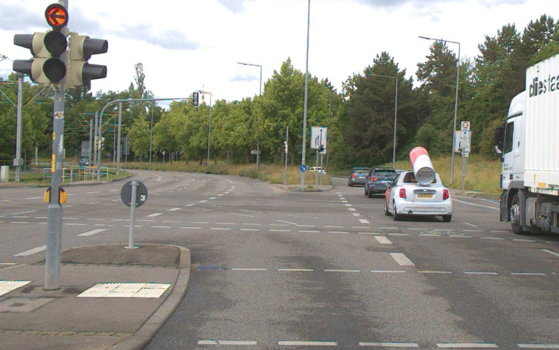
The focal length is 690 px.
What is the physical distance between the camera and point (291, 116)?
61.5 metres

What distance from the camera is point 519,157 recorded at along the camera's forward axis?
52.7 feet

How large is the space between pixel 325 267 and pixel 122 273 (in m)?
2.87

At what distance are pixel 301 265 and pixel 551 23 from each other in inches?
2561

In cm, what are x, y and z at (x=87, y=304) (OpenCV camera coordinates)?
(-200, 128, 747)

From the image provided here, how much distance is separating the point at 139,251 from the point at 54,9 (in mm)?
4304

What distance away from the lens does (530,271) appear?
32.9ft

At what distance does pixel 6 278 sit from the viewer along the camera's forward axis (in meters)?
9.07

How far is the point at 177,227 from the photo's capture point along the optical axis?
16.7 meters

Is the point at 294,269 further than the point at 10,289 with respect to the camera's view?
Yes

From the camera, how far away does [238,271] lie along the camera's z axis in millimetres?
9974

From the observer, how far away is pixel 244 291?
852cm

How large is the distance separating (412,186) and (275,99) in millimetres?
44263

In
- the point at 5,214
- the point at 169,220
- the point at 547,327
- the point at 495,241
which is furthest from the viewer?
the point at 5,214

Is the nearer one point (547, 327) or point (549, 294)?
point (547, 327)

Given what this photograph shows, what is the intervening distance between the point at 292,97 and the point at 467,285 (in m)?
54.7

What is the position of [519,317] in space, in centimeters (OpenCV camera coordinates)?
(250, 142, 708)

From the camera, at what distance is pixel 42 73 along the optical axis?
814 centimetres

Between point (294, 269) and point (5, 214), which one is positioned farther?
point (5, 214)

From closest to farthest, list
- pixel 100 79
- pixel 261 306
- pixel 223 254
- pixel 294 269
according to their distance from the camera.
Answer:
pixel 261 306 → pixel 100 79 → pixel 294 269 → pixel 223 254

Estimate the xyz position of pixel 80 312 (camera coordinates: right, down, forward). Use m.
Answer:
(-1.96, 1.29, 7.09)

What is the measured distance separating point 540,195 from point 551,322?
29.8 ft

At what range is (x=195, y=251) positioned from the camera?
39.3 ft
